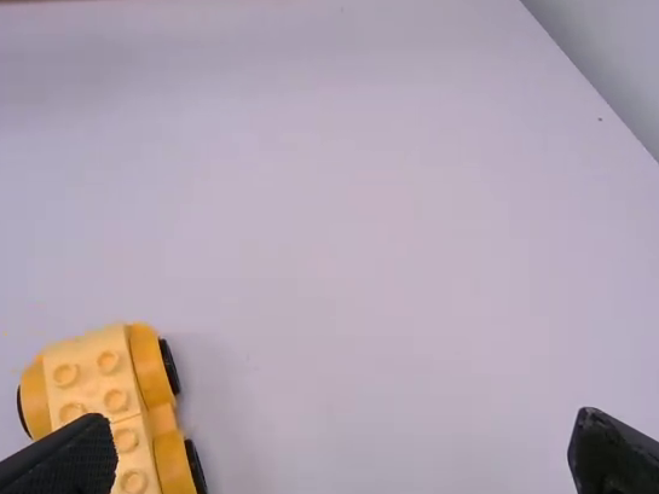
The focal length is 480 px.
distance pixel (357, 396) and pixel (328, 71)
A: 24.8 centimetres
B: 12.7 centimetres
A: 24.8 centimetres

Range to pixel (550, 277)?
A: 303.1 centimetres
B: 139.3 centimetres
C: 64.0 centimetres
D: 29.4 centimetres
D: 29.4 centimetres

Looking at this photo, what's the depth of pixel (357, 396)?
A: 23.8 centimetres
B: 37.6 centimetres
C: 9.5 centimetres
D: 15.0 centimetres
A: 23.8 centimetres

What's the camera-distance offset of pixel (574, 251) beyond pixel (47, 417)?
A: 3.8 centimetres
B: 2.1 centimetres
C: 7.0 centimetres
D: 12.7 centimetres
D: 12.7 centimetres

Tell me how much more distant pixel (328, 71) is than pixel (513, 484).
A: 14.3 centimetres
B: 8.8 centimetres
A: 14.3 centimetres

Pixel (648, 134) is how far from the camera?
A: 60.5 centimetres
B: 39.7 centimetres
B: 39.7 centimetres

